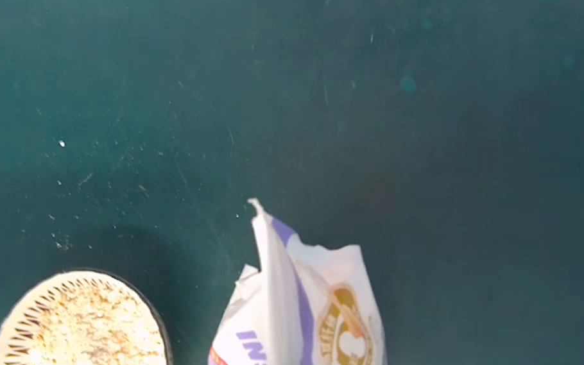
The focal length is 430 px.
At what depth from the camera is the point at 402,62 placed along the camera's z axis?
0.34m

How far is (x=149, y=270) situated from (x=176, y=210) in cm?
4.7

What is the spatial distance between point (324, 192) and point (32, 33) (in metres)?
0.29

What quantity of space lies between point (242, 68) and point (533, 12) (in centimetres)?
21.8

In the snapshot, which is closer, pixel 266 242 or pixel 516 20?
pixel 266 242

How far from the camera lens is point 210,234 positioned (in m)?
0.32

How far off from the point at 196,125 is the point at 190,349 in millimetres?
159

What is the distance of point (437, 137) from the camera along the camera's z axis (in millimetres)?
326

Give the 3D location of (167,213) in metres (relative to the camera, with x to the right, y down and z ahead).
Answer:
(-0.096, 0.022, 0.321)

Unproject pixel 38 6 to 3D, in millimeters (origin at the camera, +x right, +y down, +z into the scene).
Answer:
(-226, -145, 381)

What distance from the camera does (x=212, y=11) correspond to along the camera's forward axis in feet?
1.21

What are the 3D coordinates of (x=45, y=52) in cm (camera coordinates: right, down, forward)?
(-21.4, -10.4, 36.7)

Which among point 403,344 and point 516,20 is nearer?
point 403,344

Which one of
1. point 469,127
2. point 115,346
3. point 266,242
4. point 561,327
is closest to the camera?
point 266,242

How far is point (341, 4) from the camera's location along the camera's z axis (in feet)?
1.19

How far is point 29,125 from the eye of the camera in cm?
34.8

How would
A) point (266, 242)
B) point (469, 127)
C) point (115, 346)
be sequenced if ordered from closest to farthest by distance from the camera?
point (266, 242)
point (115, 346)
point (469, 127)

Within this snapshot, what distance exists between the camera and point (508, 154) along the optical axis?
0.32 m

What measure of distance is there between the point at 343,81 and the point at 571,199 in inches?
6.82

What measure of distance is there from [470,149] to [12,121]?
1.190 ft

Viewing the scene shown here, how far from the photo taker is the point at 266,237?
10.7 cm

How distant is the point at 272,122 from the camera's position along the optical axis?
0.34m
